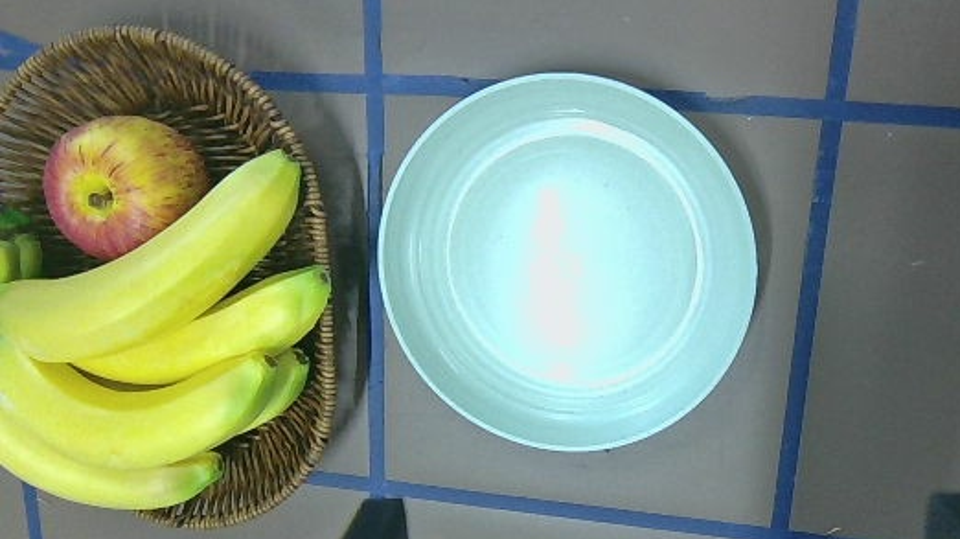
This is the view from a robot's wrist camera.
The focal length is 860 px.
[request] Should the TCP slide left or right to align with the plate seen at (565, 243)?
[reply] left
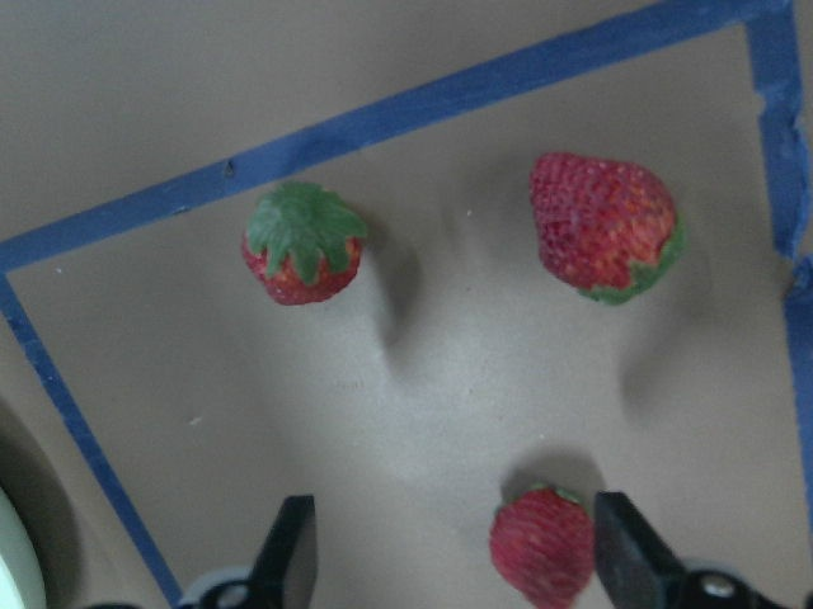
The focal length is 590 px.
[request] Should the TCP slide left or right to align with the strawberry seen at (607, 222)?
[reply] right
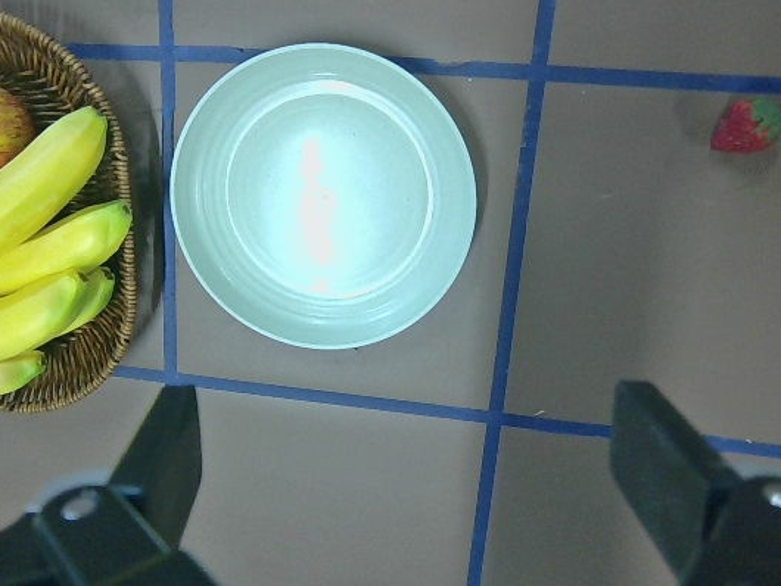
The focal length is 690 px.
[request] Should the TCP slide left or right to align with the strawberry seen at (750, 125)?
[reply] right
